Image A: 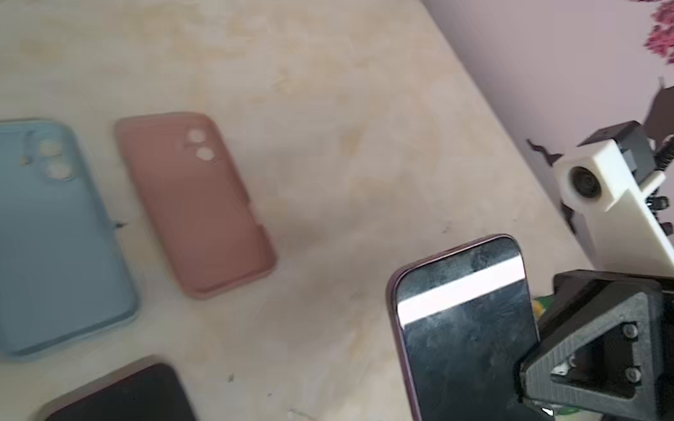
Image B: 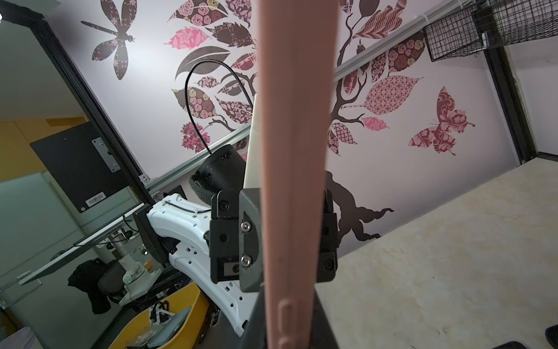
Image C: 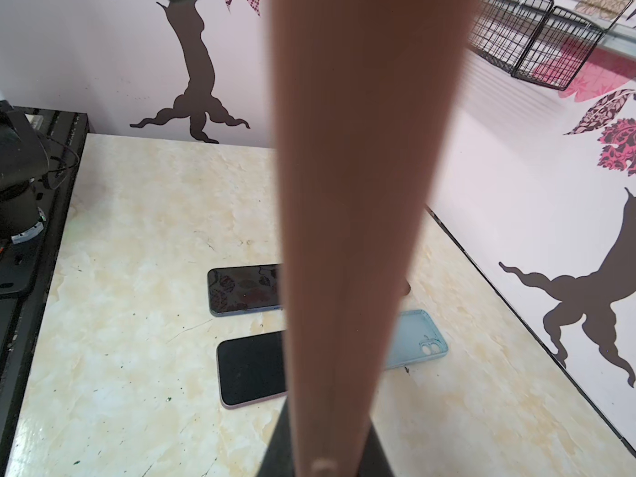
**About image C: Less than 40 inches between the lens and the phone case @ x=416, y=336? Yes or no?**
yes

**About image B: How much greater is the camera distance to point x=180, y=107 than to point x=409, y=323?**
9.2 inches

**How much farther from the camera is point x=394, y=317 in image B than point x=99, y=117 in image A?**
3.7 inches

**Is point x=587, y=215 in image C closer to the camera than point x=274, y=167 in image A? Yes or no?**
no

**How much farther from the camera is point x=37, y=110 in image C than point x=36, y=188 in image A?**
8.9 inches

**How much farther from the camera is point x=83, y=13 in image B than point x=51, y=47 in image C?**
4.3 inches

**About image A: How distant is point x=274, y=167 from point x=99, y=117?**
5.4 inches

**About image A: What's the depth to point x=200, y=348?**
13.3 inches

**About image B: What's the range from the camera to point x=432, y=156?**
27.9 inches

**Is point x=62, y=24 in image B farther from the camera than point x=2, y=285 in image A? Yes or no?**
yes

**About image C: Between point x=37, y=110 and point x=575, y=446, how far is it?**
39.9 inches

